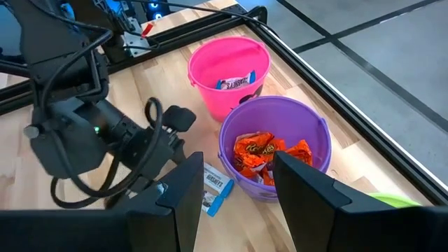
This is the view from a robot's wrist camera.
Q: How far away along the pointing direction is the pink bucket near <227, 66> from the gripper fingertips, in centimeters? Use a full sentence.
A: Only counting the approach direction, the pink bucket near <227, 66> is forward of the fingertip plane by 40.4 centimeters.
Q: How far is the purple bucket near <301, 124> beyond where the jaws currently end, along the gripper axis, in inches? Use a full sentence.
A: The purple bucket near <301, 124> lies ahead of the gripper tips, along the gripper axis, by 9.2 inches.
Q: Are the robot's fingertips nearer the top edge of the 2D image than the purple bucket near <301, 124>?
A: No.
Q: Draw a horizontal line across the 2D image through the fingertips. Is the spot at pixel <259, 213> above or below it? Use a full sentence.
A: In the 2D image, the spot at pixel <259, 213> is below the fingertips.
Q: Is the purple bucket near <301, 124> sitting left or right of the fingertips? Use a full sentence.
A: The lateral correction needed for the purple bucket near <301, 124> is to the right.
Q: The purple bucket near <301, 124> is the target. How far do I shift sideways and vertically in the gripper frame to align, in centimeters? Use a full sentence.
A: The sideways and vertical offset from the gripper's axis to the purple bucket near <301, 124> is 11.0 centimeters right and 6.7 centimeters down.
